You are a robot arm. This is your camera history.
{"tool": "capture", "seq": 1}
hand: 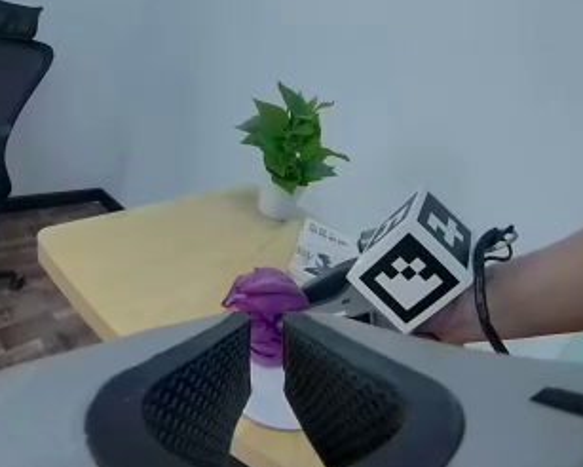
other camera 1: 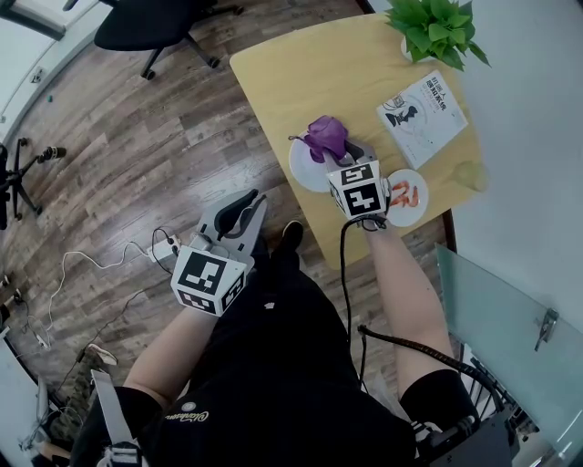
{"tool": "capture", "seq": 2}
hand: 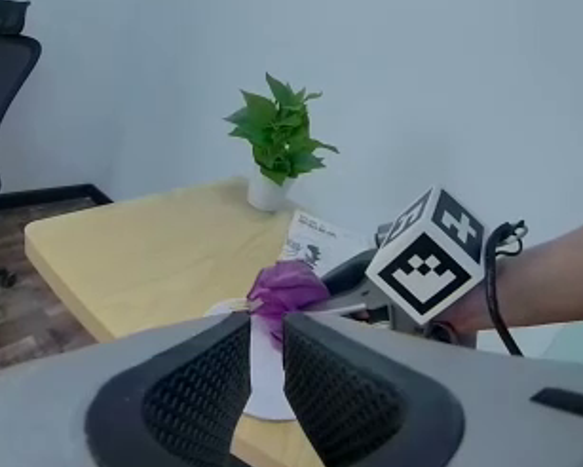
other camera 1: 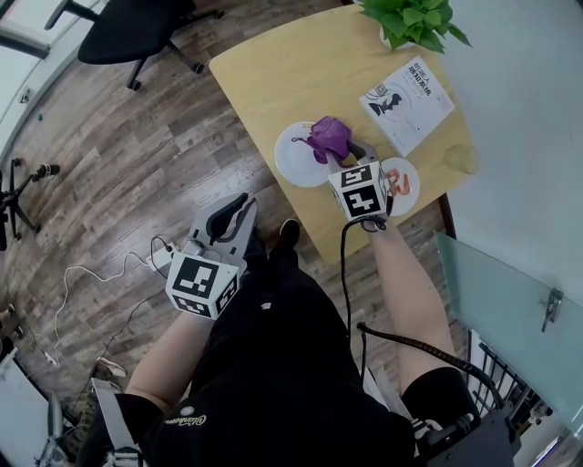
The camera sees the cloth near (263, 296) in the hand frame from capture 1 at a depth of 294 millimeters.
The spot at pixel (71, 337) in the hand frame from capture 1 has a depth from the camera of 912 millimeters.
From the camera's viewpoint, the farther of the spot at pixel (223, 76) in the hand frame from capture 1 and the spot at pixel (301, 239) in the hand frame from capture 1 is the spot at pixel (223, 76) in the hand frame from capture 1.
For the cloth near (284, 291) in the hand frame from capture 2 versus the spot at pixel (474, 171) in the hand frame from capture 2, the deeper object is the spot at pixel (474, 171) in the hand frame from capture 2.
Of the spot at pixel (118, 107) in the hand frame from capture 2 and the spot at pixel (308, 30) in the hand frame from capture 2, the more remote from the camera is the spot at pixel (118, 107) in the hand frame from capture 2.
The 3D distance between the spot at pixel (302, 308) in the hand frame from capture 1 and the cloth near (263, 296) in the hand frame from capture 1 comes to 46 millimeters.
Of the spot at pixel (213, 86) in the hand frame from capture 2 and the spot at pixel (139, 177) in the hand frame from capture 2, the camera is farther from the spot at pixel (139, 177) in the hand frame from capture 2.
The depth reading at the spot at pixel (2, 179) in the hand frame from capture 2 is 1074 millimeters.
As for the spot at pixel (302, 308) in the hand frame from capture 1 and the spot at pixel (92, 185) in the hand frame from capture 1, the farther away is the spot at pixel (92, 185) in the hand frame from capture 1.
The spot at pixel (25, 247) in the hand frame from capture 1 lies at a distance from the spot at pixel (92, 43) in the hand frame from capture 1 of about 1115 millimeters.
